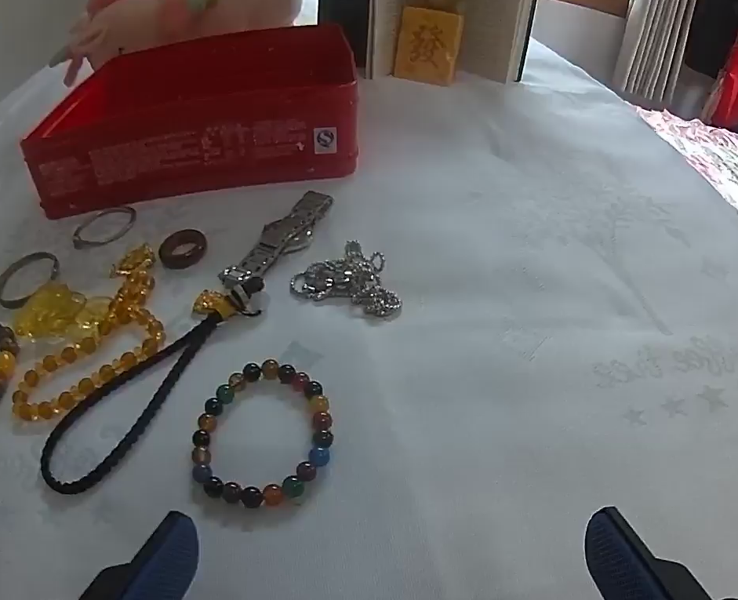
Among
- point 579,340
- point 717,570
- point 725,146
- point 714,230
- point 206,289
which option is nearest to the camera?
point 717,570

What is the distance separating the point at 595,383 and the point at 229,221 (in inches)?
9.05

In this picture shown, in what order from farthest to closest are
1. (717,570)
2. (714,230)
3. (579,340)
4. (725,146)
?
(725,146) → (714,230) → (579,340) → (717,570)

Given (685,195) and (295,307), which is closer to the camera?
(295,307)

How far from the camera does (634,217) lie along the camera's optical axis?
0.316 m

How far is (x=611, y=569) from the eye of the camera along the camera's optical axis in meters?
0.081

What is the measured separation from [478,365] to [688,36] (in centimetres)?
241.4

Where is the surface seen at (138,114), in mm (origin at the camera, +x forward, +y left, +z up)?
(273, 149, 126)

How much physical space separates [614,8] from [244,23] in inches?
78.32

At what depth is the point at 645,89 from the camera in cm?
181.6

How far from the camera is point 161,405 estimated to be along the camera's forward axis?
0.193 metres

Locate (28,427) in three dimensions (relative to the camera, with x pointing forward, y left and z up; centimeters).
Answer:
(18.2, 16.4, -5.3)

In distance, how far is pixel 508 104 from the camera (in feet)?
1.518

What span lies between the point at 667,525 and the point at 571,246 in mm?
180

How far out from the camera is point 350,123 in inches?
12.12

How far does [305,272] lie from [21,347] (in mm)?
169

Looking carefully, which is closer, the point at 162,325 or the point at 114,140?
the point at 162,325

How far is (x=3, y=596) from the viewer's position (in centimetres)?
12.2

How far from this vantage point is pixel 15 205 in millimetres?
334

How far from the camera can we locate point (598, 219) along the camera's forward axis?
309mm

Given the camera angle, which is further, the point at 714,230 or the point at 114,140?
the point at 714,230

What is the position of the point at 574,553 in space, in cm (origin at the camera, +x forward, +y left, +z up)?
(14.6, -7.5, -9.0)

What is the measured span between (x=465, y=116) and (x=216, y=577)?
0.419 m
